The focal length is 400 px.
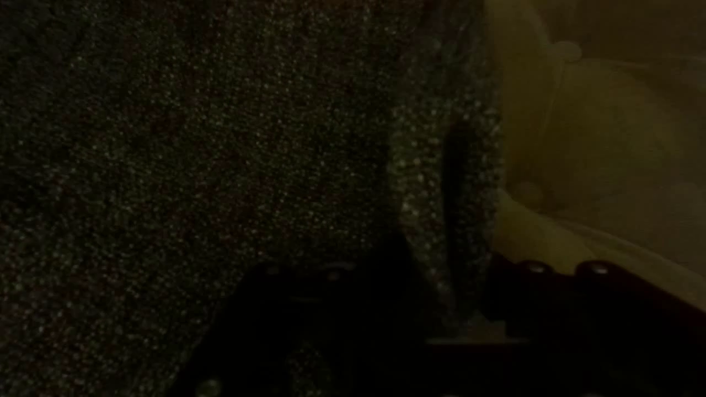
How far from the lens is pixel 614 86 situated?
23.7 centimetres

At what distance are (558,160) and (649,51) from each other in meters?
0.10

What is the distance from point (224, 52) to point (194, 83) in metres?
0.02

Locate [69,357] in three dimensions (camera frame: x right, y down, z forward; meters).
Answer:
(-0.094, 0.051, 0.133)

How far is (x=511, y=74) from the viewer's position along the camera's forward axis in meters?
0.24

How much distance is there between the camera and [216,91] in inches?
7.24

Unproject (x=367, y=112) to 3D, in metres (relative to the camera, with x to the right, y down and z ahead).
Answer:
(0.005, -0.038, 0.175)

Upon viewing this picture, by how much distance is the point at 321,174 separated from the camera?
0.17m

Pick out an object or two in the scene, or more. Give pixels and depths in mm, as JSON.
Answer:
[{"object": "blanket", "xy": [192, 166], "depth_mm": 171}]

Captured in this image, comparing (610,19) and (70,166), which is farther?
(610,19)

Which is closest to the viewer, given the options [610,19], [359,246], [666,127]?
[359,246]

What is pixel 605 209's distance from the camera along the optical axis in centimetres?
19.6

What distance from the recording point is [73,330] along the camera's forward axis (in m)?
0.14

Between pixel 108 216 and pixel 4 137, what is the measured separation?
0.188ft

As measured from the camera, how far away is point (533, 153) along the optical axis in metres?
0.22

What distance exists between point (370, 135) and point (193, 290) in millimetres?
93

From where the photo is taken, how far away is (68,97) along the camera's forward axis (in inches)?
7.09

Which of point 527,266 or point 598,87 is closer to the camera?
point 527,266
